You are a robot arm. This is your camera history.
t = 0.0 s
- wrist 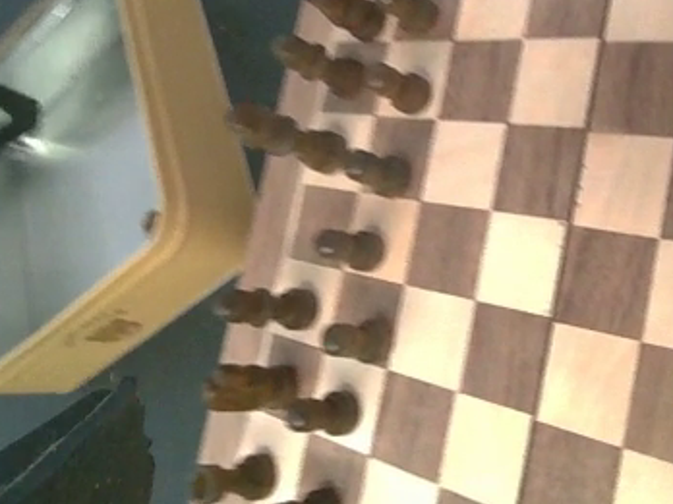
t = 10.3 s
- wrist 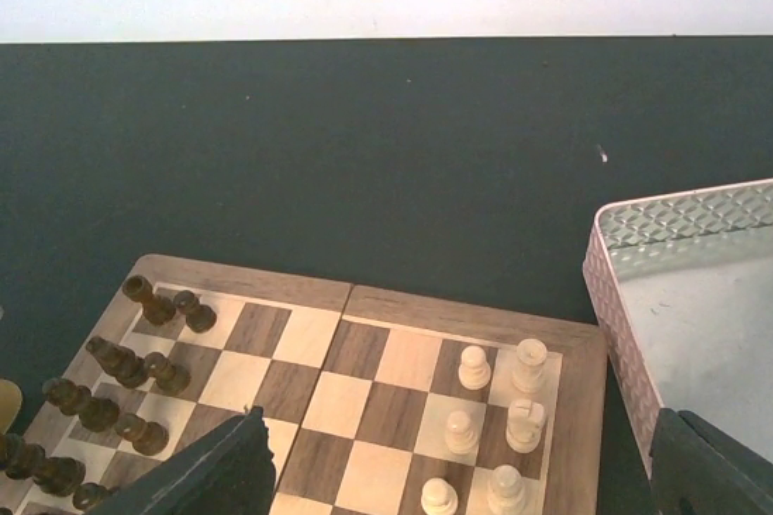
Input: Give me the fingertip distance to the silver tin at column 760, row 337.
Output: About 10.6 inches
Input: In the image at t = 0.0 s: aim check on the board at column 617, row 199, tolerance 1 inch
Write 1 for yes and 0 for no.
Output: 0
